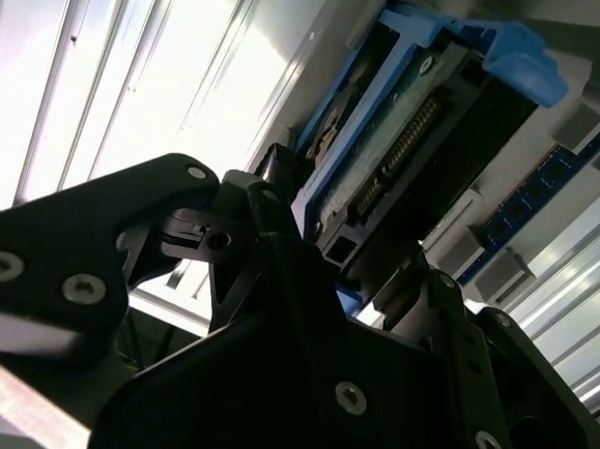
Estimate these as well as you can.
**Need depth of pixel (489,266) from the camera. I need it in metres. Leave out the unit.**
0.295

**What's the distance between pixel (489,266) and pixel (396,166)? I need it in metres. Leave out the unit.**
0.228

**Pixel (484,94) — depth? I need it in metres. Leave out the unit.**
0.092

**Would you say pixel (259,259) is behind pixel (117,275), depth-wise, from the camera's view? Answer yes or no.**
Yes.

